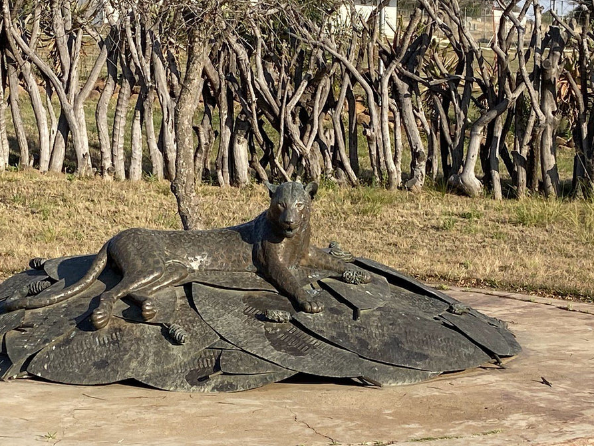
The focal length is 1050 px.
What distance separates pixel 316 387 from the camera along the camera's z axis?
5.10 m

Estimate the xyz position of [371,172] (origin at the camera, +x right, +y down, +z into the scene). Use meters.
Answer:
(0.94, -0.63, 13.32)

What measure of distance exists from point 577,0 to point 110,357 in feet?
29.8

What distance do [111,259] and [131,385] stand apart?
81 centimetres

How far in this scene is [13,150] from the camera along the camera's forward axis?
14.2 meters

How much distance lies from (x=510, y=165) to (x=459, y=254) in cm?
309

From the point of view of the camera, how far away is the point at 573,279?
27.4ft

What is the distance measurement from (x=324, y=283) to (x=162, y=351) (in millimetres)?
975

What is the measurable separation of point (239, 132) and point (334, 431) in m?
8.50

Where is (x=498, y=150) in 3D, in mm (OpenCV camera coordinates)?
(2316, -827, 12139)

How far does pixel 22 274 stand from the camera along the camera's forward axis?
236 inches

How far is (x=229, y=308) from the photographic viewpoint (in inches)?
207

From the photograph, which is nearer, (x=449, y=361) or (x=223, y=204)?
(x=449, y=361)

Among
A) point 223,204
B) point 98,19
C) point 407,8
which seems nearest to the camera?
point 223,204

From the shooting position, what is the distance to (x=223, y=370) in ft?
16.3

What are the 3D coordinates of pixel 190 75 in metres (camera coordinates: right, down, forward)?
(-0.68, -0.94, 6.77)

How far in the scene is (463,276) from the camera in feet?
27.9

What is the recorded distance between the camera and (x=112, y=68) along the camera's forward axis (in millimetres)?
12406

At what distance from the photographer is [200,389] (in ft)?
16.1

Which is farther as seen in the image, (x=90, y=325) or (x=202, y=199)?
(x=202, y=199)

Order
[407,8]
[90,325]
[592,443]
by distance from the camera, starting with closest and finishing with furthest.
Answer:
[592,443]
[90,325]
[407,8]

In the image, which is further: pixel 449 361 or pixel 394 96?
pixel 394 96

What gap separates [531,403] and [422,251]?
191 inches
